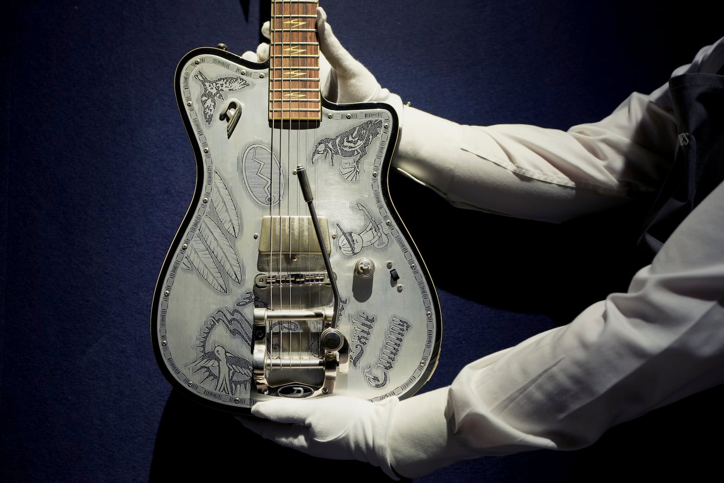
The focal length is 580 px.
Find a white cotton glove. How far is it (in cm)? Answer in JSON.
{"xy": [338, 71], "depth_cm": 67.8}
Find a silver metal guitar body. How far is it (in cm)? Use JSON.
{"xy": [278, 259], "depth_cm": 63.4}
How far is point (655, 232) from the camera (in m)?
0.595
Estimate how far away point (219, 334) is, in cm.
63.1
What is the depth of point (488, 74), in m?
0.768
